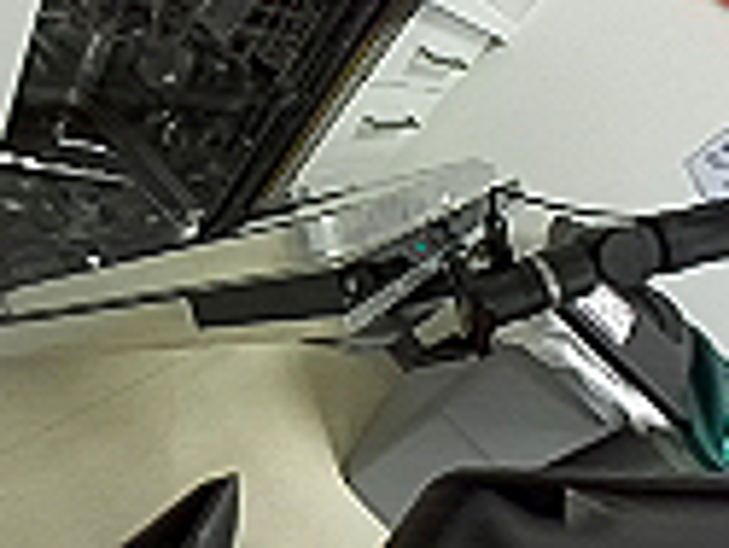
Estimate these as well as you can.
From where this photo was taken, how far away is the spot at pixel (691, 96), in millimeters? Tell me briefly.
The spot at pixel (691, 96) sits 1223 mm from the camera.
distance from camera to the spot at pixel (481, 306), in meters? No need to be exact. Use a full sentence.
In camera coordinates, the spot at pixel (481, 306) has a depth of 0.58 m.
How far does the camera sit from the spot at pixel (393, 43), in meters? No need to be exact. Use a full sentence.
Seen from the camera, the spot at pixel (393, 43) lies at a depth of 1.06 m.
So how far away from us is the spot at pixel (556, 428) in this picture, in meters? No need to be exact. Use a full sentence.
The range from the camera to the spot at pixel (556, 428) is 0.98 m.
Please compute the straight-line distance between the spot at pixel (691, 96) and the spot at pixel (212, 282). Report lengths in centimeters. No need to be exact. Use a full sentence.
The estimated distance from the spot at pixel (212, 282) to the spot at pixel (691, 96) is 122 cm.
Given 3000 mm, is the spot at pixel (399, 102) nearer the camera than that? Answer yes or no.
Yes
